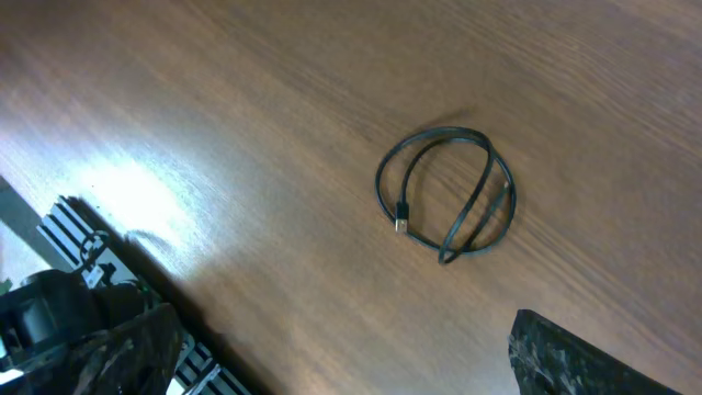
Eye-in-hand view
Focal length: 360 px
### Where along the depth axis is point 144,169, counting from the camera in inches? A rough figure will do. Answer in JSON.
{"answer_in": 20}

### How far from point 165,314 is point 552,196 in inches? A rough figure will do. Answer in JSON.
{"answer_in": 16}

### Need depth of point 578,102 from the camera. [inches] A rough figure will do. Answer in JSON.
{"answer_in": 15}

### I'd like the distance from the camera to point 165,314. [inches] A rough figure will do. Answer in JSON.
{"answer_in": 3}

